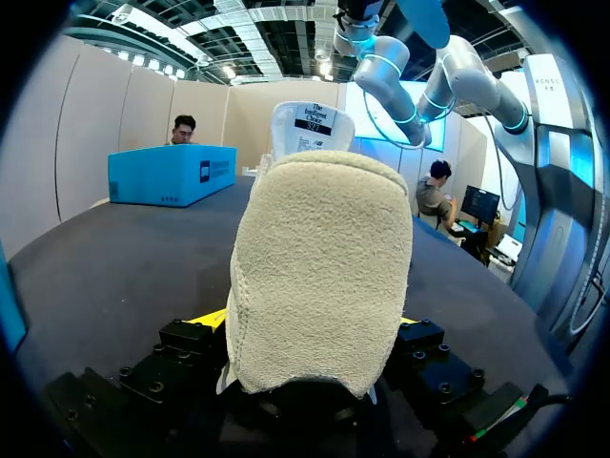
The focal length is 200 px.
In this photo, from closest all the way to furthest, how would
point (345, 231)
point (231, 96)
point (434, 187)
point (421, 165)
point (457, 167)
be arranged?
point (345, 231), point (434, 187), point (421, 165), point (457, 167), point (231, 96)

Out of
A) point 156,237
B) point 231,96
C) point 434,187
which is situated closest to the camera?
point 156,237

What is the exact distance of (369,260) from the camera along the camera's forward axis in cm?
6.0

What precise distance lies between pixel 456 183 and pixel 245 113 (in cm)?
289.0

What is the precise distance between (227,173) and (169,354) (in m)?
0.664

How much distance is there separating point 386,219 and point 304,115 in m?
0.134

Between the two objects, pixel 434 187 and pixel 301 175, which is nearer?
pixel 301 175

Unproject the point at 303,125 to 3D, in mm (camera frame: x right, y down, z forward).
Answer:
(0, -91, 153)

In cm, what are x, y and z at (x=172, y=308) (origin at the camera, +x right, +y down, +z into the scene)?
(-11.0, 6.3, 13.7)

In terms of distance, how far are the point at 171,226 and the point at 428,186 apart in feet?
6.399

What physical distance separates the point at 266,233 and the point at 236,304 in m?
0.026

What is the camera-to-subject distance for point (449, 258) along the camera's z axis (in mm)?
305

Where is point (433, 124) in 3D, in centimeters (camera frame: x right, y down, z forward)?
(112.3, -94.3, 128.4)

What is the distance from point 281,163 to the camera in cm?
6.7

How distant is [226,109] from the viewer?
2214 mm

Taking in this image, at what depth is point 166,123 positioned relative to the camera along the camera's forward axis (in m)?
1.732

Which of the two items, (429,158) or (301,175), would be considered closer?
(301,175)

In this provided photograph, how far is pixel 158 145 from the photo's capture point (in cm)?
177.2

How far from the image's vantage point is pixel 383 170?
0.212 feet

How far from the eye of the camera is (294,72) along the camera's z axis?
427.2cm

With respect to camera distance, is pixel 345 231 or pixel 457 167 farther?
pixel 457 167

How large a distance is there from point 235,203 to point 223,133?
8.045ft

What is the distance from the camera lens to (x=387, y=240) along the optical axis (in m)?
0.061
